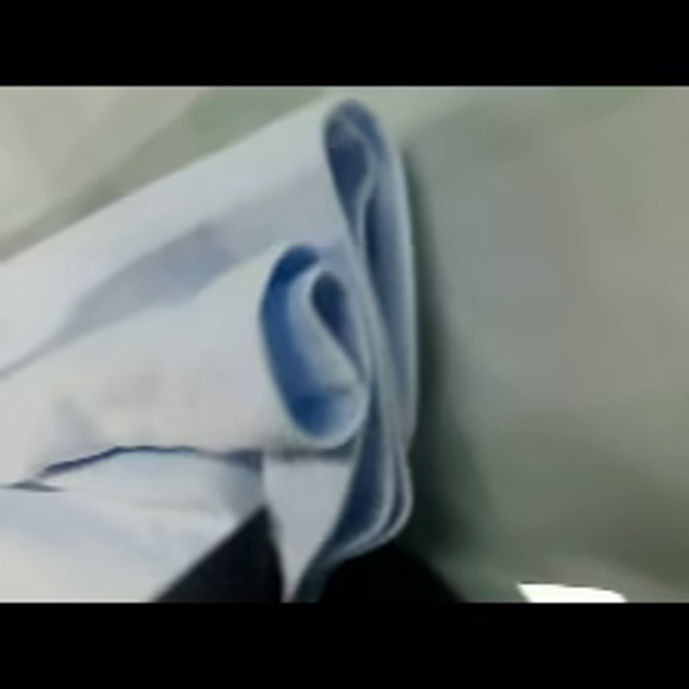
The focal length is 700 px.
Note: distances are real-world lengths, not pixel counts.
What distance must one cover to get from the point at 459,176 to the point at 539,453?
0.190ft

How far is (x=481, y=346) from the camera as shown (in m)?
0.144

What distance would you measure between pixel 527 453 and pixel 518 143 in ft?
0.205

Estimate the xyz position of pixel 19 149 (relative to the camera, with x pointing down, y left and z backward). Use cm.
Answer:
(-7.2, 8.6, -21.7)

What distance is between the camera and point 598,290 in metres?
0.115

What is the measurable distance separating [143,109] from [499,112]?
0.094m

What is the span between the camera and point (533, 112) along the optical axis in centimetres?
11.1

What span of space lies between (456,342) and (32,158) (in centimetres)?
14.6

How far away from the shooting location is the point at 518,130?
0.114 meters

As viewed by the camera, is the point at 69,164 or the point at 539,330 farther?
the point at 69,164

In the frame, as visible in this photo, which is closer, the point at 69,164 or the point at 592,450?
the point at 592,450

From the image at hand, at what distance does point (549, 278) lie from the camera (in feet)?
0.392

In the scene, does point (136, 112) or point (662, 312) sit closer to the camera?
point (662, 312)

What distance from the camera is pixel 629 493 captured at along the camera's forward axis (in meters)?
0.133

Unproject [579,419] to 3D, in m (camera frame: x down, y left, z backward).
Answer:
(0.007, -0.054, -0.135)

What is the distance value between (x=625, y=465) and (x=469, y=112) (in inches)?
2.78

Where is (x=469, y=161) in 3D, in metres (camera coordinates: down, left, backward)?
(-0.038, -0.029, -0.121)

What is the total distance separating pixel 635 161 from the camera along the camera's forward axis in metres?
0.104

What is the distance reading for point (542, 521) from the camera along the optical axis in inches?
5.80

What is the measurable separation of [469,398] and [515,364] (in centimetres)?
1.4

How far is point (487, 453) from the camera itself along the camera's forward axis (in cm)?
15.1
